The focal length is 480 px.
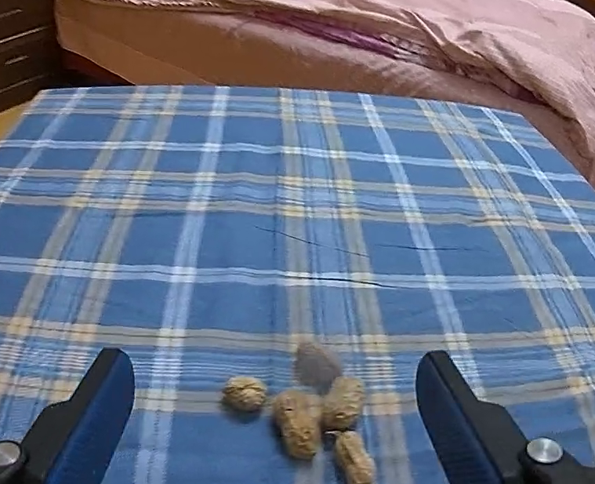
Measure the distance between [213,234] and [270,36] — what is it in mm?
939

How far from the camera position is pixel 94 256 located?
274 millimetres

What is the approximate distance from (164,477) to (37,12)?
1.87 metres

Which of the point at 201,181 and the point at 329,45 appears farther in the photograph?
the point at 329,45

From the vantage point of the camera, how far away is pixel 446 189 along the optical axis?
372mm

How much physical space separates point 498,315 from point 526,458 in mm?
211

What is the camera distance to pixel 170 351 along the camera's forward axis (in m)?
0.23

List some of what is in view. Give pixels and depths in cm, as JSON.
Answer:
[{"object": "dark nightstand", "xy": [1, 41], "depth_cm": 142.6}, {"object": "blue plaid tablecloth", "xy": [287, 222], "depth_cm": 31.8}, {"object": "bed", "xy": [326, 2], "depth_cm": 109.4}]

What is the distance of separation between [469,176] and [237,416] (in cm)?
28.9

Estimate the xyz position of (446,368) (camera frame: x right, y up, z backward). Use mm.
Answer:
(34, -29, -104)

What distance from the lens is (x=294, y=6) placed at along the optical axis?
107.8 centimetres

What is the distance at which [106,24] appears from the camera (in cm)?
141.0

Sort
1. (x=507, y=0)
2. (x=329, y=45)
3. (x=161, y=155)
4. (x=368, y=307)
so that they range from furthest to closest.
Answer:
(x=507, y=0) → (x=329, y=45) → (x=161, y=155) → (x=368, y=307)

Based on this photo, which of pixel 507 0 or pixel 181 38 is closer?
pixel 181 38

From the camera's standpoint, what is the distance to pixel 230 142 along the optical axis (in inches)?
15.63

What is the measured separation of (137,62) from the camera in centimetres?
140.8

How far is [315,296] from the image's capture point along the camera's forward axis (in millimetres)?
269

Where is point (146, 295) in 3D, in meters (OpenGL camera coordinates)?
(-0.083, -0.030, -0.256)
